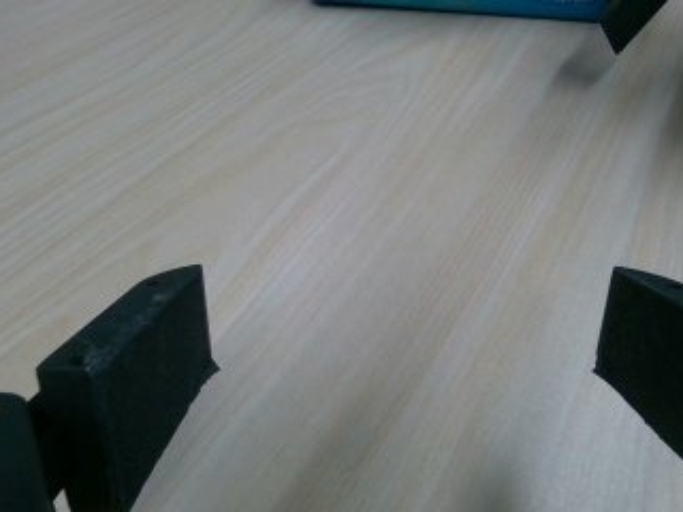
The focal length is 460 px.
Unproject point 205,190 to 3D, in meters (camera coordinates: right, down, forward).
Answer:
(-0.056, -0.027, 0.193)

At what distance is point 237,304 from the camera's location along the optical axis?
15.7 cm

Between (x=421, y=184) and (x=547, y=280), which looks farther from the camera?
(x=421, y=184)

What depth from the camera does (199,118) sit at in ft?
0.739

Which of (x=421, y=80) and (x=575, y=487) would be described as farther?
(x=421, y=80)

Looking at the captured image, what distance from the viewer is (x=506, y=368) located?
0.138 metres

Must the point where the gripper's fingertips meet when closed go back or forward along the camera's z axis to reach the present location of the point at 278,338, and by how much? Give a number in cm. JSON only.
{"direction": "forward", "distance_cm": 3.6}

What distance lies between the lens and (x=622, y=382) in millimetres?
88

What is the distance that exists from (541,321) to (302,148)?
0.405 ft

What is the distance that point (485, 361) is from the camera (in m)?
0.140

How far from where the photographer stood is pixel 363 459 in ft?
0.406

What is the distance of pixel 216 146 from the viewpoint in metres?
0.211

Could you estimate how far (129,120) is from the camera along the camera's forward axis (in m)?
0.226

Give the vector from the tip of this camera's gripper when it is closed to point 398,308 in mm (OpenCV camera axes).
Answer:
(3, 11, 41)

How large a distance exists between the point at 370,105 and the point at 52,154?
14.8 cm

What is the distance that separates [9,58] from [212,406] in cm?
25.4

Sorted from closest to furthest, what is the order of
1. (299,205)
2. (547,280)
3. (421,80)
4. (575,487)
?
(575,487)
(547,280)
(299,205)
(421,80)

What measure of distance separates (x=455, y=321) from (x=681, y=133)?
156 millimetres

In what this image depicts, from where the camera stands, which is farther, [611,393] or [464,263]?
[464,263]

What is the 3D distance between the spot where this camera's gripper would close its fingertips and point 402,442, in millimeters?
47

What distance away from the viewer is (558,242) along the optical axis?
0.169 metres

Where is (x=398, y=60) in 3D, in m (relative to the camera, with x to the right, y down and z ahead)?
(0.031, -0.108, 0.254)

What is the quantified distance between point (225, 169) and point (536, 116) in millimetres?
148

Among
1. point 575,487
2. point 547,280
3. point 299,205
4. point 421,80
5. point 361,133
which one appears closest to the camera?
point 575,487

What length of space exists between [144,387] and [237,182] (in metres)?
0.133

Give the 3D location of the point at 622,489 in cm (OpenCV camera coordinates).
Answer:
(7.3, 6.1, 11.6)

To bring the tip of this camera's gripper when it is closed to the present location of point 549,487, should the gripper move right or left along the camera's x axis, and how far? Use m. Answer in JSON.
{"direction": "right", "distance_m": 0.039}
